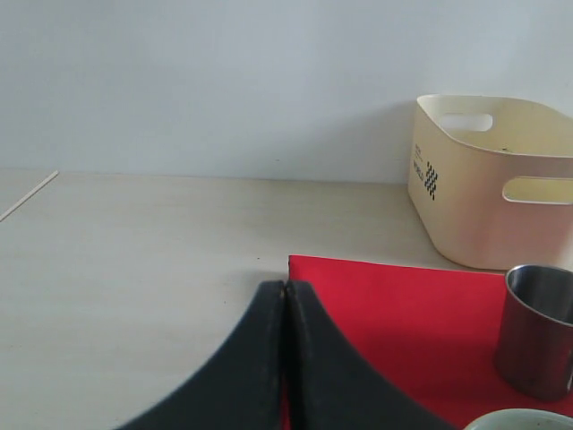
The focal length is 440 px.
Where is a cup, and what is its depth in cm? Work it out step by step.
Pixel: (536, 327)
Edges: (534, 265), (534, 397)
Apparent span = 397 − 265 = 132 px
Physical span ≈ 10.1 cm
Distance from the camera = focal length × physical span / apparent span = 440 × 10.1 / 132 = 33.7 cm
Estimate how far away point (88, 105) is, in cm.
66.6
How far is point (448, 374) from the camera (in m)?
0.351
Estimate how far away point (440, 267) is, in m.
0.498
